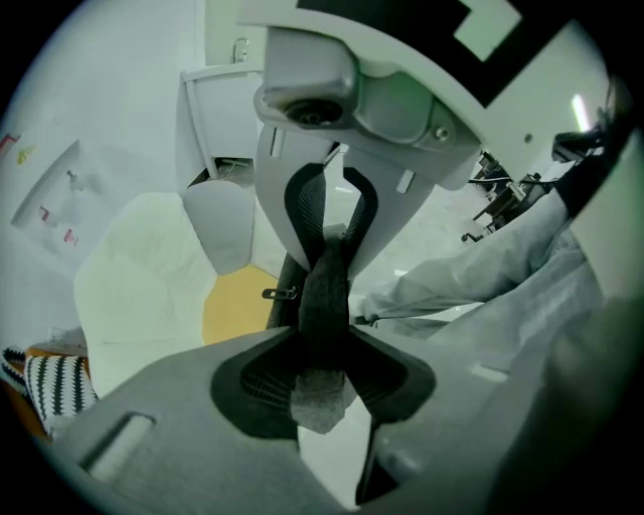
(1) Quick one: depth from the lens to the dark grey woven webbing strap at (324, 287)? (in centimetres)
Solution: 8.6
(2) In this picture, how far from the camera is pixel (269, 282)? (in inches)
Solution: 21.9
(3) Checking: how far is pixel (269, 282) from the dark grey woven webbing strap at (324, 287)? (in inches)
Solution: 20.5
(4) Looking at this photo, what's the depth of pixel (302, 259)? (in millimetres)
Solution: 122
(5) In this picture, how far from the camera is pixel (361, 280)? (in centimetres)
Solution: 84.9
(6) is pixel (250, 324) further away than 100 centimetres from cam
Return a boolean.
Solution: False
